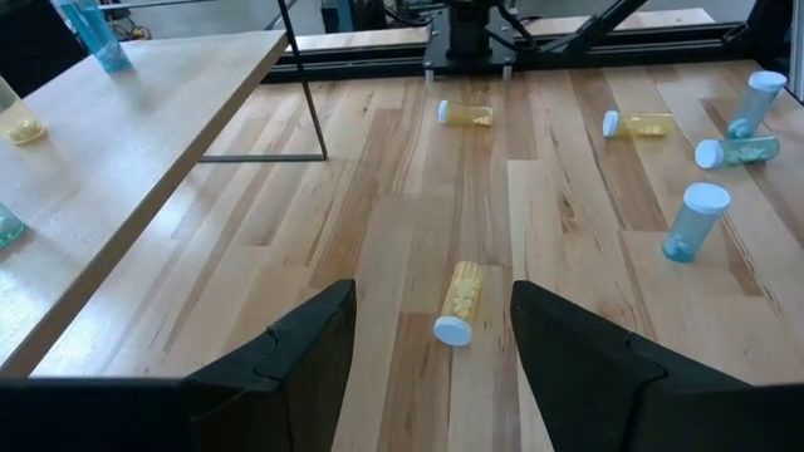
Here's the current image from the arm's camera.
If someone looked at this image through the back of the sheet, on which side of the yellow bottle at (454, 324) would they see the blue bottle at (707, 199), left or right?
A) left B) right

A)

If a scanner read the photo column by column starting from the right, which would it reach first: the blue bottle at (707, 199) or the yellow bottle at (454, 324)?
A) the yellow bottle B) the blue bottle

B)

A scanner reads this picture one horizontal line at a time, beginning with the bottom line. Which of the yellow bottle at (454, 324) or the blue bottle at (707, 199) does it reach first?
A) the blue bottle B) the yellow bottle

B)

